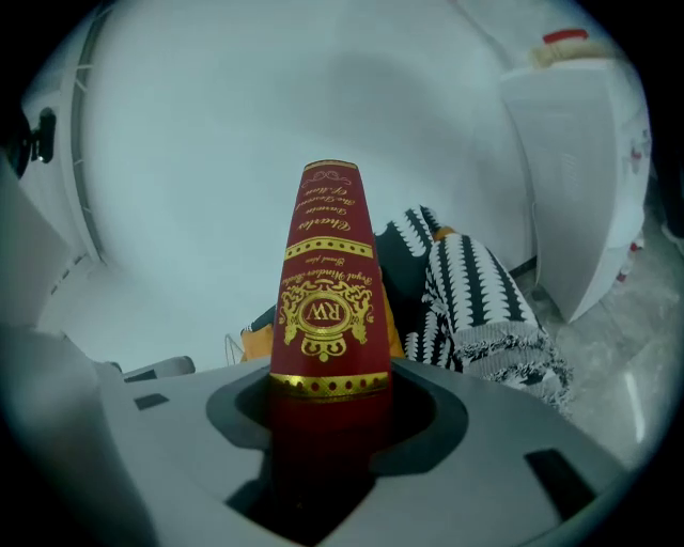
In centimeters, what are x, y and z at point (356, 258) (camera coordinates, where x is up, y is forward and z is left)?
(1.0, 9.5, -0.9)

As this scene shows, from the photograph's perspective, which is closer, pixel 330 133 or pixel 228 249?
pixel 330 133

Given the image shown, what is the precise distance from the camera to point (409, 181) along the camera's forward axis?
38.4 centimetres

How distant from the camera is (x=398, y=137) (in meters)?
0.315

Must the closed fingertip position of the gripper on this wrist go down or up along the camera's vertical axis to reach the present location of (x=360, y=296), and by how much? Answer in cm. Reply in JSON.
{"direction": "up", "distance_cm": 4.2}

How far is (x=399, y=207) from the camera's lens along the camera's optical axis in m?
0.440

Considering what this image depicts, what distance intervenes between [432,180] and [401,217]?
0.137 metres

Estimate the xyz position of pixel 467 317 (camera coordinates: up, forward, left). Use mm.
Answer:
(-82, 255, -239)

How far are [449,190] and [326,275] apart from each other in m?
0.491

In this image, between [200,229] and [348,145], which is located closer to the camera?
[348,145]

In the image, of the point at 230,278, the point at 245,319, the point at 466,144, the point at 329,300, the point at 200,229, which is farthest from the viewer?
the point at 245,319

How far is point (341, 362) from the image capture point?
67 millimetres

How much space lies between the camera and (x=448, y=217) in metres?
0.429

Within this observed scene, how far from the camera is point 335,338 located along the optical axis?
0.231ft

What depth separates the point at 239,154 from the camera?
37.6 cm

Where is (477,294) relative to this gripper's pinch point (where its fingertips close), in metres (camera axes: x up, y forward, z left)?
(0.015, 0.147, -0.266)

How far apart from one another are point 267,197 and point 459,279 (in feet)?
1.899

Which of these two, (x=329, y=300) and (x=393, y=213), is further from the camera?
(x=393, y=213)

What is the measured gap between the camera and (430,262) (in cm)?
41.8

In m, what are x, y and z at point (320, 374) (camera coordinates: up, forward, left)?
(-0.043, 0.063, 0.009)

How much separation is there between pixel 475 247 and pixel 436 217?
168 mm

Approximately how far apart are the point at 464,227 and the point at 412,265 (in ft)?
0.747

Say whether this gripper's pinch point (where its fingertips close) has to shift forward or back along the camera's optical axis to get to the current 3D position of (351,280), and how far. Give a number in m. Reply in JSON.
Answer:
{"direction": "back", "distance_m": 0.020}

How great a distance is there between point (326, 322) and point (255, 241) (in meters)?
0.635

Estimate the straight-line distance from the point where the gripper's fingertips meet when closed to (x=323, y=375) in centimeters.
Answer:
4.4

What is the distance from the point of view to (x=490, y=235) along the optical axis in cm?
43.4

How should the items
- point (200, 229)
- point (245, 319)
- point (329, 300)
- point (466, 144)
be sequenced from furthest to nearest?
point (245, 319) > point (200, 229) > point (466, 144) > point (329, 300)
